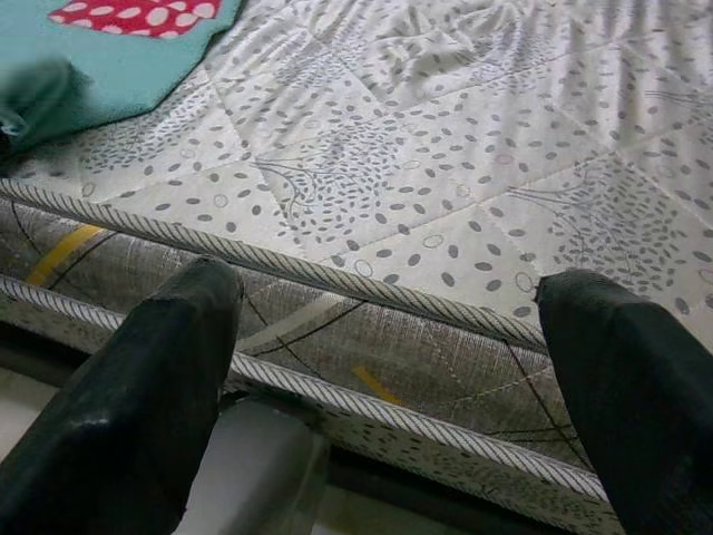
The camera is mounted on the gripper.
What's the depth to pixel (323, 302)? I need it in m. Reply in plain English. The depth is 0.231 m.
distance from pixel (323, 302) to pixel (588, 370)? I need it in m. Reply in plain English. It comes to 0.161 m.
hey which is further back, pixel (681, 365) or pixel (390, 207)
Reply in plain English. My answer is pixel (390, 207).
How far into the scene is pixel (96, 118), counting from the camera? I need it in m. Reply in plain English. Looks like 0.312 m.
If I'm looking through this camera, how far away is pixel (369, 329)? I need it in m. Reply in plain English. Around 0.228 m.
the camera and pixel (588, 370) more than 0.033 m apart? yes
Estimate depth: pixel (570, 391). I need it in m. Reply in plain English. I'd estimate 0.088 m.
Using depth, how far is pixel (390, 207) from pixel (570, 391)? I need it in m. Reply in plain English. Estimated: 0.181 m.
